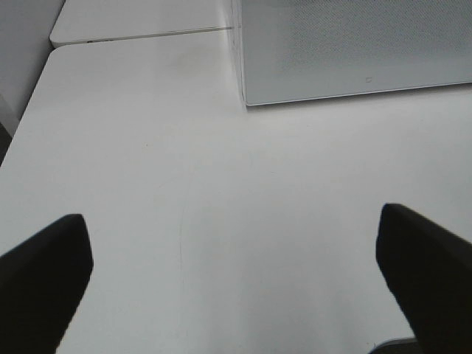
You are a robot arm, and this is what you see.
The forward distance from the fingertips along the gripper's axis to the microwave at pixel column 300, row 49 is 15.0 in.
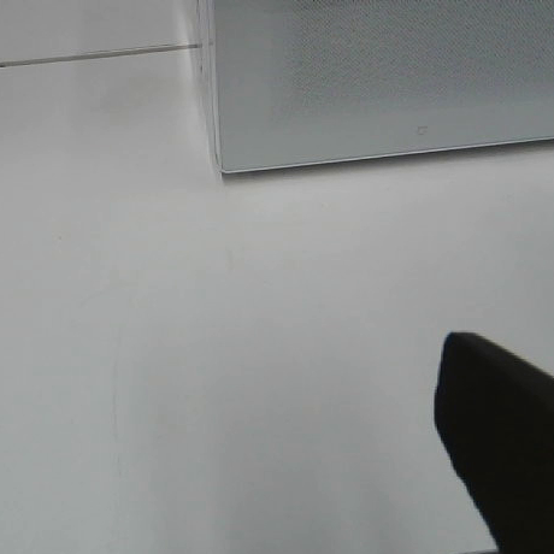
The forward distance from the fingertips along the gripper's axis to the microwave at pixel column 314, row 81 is 15.0 in.
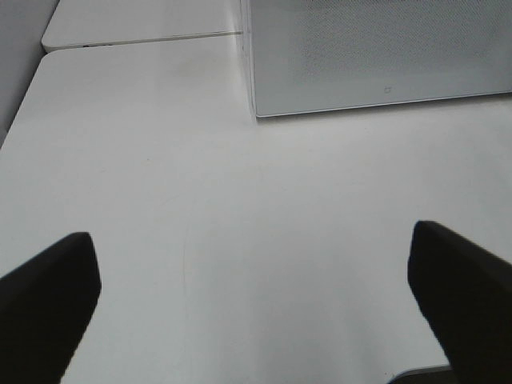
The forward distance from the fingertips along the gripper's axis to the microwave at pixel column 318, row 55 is 15.0 in.
